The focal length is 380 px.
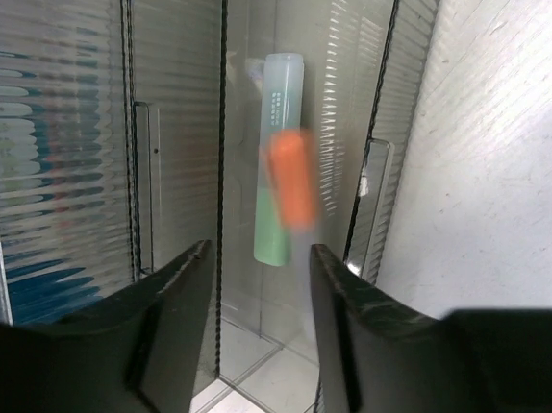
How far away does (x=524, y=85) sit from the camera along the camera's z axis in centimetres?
15.7

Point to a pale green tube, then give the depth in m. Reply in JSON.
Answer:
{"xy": [271, 227], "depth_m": 0.217}

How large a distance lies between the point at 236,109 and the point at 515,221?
147 mm

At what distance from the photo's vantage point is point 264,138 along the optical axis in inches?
8.35

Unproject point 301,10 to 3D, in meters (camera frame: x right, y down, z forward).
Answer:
(0.014, -0.110, 0.210)

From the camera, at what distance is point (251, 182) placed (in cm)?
22.7

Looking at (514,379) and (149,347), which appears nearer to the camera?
(514,379)

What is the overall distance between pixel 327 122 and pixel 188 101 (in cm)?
7.8

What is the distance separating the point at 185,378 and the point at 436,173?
144 mm

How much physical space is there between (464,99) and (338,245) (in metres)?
0.10

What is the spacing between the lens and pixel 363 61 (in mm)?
195

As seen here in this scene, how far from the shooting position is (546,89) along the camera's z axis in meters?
0.15

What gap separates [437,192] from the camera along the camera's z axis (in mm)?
185

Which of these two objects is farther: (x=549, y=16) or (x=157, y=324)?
(x=549, y=16)

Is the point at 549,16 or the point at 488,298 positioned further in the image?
the point at 488,298

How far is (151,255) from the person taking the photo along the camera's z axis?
0.18m

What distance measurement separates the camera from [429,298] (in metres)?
0.20

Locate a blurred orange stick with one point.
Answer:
(290, 179)

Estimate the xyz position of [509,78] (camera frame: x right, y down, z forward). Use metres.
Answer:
(0.099, -0.055, 0.160)
